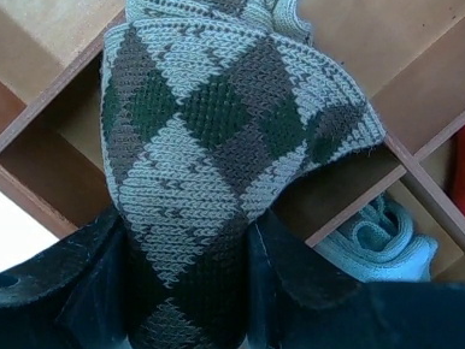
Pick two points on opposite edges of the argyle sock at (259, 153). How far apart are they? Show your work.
True size ≈ 6.9 cm
Endpoints: (106, 175), (382, 136)
Size in the image = √((382 − 106)² + (175 − 136)²) = 279 px
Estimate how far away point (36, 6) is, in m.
0.158
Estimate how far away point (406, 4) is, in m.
0.166
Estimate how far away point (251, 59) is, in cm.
9.7
